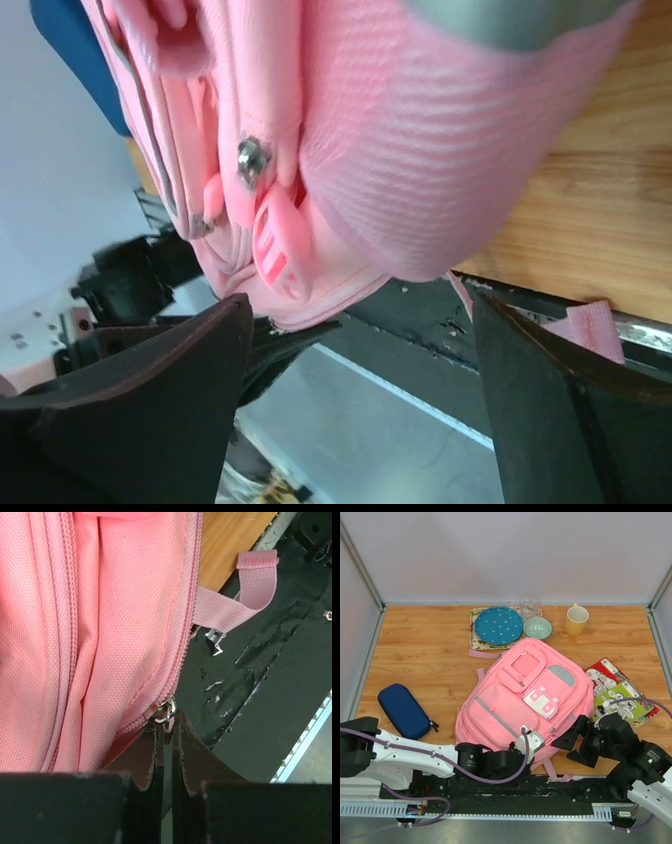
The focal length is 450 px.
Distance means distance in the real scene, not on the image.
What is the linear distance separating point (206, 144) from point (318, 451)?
538 mm

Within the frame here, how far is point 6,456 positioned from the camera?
2.13 inches

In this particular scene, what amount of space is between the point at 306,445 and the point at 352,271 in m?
0.556

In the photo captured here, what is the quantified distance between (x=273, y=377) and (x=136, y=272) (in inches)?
10.95

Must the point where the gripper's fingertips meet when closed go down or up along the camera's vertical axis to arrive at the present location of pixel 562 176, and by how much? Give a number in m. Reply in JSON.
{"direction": "up", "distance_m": 0.047}

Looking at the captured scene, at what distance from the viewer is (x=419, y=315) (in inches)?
11.50

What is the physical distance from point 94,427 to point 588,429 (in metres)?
0.074

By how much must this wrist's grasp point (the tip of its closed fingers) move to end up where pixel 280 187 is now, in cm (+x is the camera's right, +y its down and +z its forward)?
(-2.1, -3.8, 0.0)

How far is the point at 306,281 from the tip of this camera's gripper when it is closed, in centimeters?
2.0

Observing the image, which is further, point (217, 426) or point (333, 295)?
point (333, 295)

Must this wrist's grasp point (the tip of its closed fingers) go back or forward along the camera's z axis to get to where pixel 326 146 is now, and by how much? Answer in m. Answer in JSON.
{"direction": "back", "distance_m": 0.029}

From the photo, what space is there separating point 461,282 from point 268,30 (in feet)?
0.578

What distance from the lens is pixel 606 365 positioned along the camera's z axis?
0.082m

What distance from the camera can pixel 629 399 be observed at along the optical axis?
0.059 meters

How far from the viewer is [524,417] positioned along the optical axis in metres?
0.097

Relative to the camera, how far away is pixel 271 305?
206 mm

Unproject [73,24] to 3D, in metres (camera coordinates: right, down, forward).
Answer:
(-0.271, -0.236, 0.477)

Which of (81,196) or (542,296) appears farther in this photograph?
(81,196)

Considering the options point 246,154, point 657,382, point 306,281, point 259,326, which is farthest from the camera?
point 259,326

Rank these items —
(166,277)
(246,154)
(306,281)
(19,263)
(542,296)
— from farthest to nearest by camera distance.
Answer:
(19,263)
(166,277)
(542,296)
(306,281)
(246,154)

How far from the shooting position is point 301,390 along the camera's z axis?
555mm

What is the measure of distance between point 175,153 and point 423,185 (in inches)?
4.81

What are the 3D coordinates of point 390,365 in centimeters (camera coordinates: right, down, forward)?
(4.3, 8.9, 34.9)

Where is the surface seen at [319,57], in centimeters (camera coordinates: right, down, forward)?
(-0.4, -5.0, 11.6)

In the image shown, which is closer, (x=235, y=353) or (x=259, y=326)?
(x=235, y=353)

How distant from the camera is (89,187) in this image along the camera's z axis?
2.462 ft

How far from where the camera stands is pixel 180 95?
169mm
